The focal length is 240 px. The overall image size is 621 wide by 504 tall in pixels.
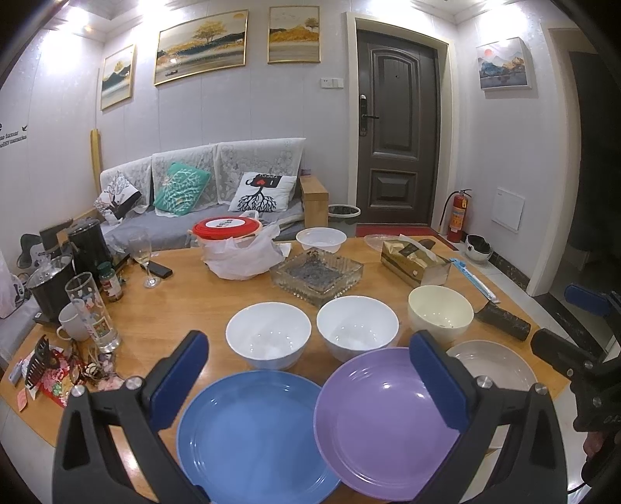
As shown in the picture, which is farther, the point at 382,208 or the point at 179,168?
the point at 382,208

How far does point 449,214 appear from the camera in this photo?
197.1 cm

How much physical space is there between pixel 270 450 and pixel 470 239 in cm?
204.6

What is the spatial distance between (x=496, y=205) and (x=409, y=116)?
1.12 meters

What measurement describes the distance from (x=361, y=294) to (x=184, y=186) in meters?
1.51

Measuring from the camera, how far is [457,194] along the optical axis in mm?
1824

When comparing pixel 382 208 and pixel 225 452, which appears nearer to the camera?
pixel 225 452

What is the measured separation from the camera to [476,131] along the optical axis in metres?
1.48

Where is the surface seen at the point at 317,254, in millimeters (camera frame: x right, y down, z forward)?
(20, -18, 591)

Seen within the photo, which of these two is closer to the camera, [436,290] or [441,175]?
[436,290]

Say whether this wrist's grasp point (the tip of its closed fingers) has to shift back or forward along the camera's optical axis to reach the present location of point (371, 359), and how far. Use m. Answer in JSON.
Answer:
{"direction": "forward", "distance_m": 0.145}

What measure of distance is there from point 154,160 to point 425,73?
8.434 ft

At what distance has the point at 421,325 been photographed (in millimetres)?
325

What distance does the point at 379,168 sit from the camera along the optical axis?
6.589ft

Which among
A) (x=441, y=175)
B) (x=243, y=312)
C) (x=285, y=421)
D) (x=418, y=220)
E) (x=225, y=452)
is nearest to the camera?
(x=225, y=452)

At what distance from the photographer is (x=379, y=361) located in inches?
10.95

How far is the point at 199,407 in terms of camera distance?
23.4 centimetres

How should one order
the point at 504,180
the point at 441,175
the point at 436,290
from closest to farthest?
the point at 436,290, the point at 504,180, the point at 441,175

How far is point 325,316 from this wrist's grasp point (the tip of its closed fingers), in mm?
235

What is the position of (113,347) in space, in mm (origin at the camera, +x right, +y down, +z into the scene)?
(-369, 160, 311)

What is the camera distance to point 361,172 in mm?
2014

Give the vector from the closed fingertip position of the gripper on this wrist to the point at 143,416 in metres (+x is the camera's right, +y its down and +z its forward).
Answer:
(-0.050, 0.012, -0.084)

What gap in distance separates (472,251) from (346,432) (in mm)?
1849

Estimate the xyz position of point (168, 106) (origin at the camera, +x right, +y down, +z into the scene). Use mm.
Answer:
(-1148, -1269, 1364)

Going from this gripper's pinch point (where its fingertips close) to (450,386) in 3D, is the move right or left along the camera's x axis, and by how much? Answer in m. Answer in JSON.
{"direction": "right", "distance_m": 0.052}

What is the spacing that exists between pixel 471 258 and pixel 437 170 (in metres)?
0.98

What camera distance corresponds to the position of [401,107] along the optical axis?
174.0cm
